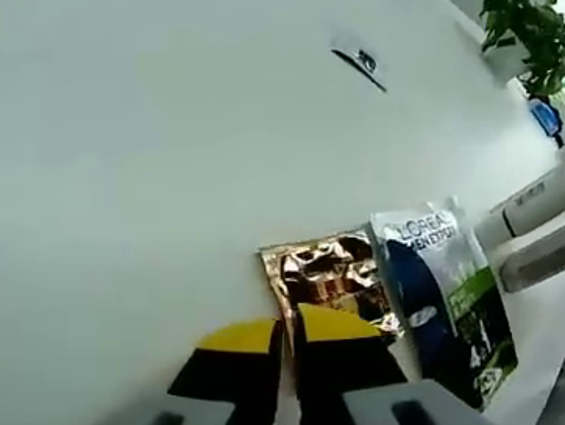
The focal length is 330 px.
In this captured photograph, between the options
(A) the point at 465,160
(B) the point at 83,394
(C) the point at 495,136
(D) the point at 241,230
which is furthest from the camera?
(C) the point at 495,136

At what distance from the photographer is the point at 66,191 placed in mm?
108

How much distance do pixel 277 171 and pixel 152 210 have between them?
68mm

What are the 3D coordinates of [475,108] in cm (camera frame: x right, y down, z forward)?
(29.1, -14.4, 41.5)

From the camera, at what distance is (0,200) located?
0.299 ft

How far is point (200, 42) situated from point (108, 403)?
0.637 feet

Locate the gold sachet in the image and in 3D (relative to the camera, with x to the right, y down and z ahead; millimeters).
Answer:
(322, 271), at (19, 28, 154)

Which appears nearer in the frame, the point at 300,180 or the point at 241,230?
the point at 241,230

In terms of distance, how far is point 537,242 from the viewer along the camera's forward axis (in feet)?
0.719

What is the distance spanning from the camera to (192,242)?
0.129m

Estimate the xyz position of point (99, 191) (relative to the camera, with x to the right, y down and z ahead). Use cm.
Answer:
(-7.2, -0.6, 11.6)

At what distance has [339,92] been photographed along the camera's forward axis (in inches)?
9.05

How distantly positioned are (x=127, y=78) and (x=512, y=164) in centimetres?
50.1

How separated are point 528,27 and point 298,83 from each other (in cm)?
83.1

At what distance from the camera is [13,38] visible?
111mm

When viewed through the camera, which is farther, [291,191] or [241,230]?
[291,191]

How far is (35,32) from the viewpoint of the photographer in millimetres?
119

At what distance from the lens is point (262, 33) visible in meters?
0.215
